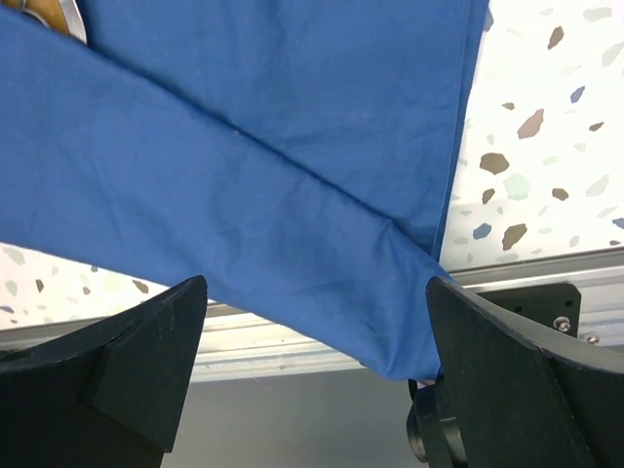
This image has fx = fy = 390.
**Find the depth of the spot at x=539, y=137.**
Maybe 0.266 metres.

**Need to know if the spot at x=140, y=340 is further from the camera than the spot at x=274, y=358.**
No

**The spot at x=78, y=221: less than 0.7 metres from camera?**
Yes

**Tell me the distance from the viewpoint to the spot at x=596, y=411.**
0.059 metres or so.

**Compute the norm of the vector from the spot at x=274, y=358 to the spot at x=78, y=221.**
About 0.230 metres apart.

